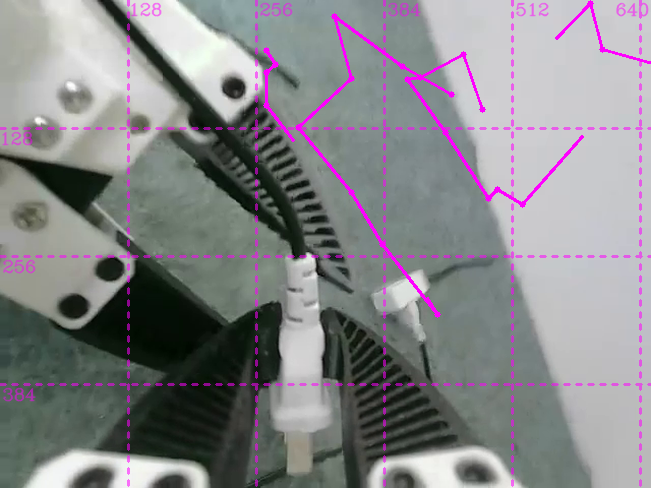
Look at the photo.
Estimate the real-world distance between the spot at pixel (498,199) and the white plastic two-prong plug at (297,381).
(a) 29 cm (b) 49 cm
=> (b)
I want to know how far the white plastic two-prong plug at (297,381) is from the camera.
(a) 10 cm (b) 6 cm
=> (a)
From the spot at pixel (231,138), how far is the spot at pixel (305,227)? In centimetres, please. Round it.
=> 4 cm.
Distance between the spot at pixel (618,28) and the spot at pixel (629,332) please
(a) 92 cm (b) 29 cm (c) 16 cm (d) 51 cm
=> (b)
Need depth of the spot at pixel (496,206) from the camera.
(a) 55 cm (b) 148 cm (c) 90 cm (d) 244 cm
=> (a)
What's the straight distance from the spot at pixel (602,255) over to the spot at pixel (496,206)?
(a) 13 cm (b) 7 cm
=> (a)
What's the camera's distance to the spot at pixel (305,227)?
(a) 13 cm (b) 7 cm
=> (a)
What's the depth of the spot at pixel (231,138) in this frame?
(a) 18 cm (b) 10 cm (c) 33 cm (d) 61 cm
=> (b)
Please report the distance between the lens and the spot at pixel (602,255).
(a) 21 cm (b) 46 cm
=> (b)
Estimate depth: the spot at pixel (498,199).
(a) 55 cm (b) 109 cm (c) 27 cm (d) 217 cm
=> (a)
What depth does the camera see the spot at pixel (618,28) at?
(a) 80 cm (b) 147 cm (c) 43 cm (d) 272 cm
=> (c)
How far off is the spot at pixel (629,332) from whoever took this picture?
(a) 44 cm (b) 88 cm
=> (a)
